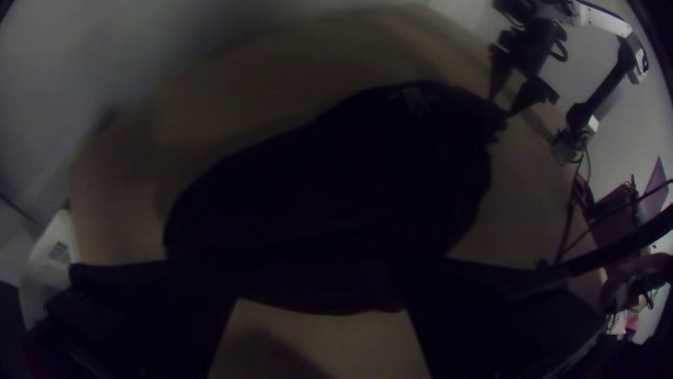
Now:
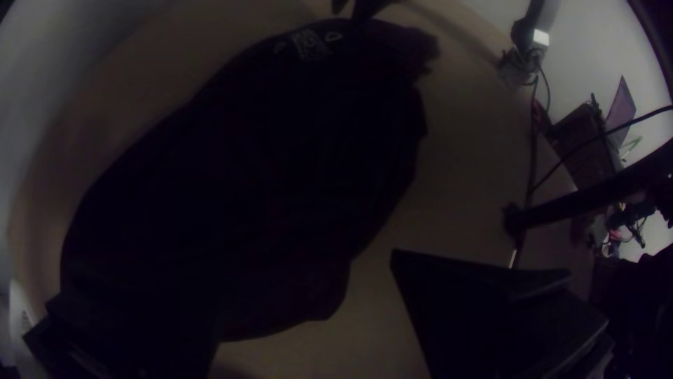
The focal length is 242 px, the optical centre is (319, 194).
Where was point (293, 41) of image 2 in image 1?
[404, 94]
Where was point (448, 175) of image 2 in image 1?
[499, 225]
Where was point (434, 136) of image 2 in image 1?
[494, 193]
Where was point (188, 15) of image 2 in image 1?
[308, 41]
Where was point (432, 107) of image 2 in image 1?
[496, 170]
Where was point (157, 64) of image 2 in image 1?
[280, 77]
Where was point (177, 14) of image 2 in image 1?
[296, 37]
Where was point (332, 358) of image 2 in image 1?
[386, 350]
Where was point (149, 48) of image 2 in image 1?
[271, 60]
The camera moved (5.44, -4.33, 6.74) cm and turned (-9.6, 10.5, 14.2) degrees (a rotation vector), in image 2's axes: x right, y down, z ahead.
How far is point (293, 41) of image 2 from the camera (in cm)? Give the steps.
Same point in image 1: (404, 94)
Lens distortion: too large to triangulate
Estimated depth ≈ 25.3 cm
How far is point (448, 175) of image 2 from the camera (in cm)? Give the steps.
Same point in image 1: (499, 225)
Lens distortion: too large to triangulate
Estimated depth ≈ 26.7 cm
